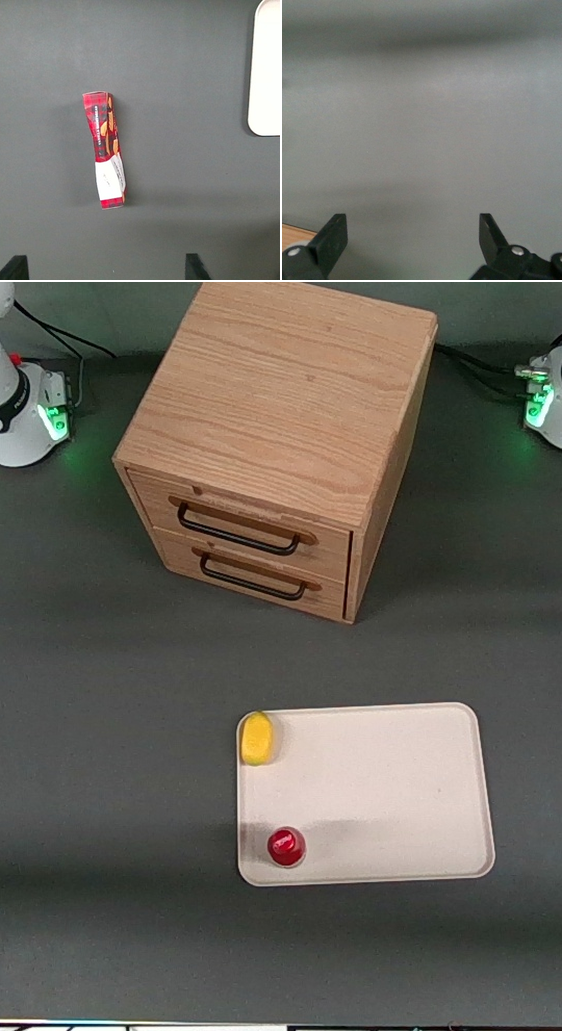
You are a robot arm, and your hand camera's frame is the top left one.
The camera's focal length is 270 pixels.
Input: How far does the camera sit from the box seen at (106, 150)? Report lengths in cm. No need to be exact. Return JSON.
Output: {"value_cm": 49}
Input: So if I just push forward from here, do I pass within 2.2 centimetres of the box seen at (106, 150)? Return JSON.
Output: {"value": false}
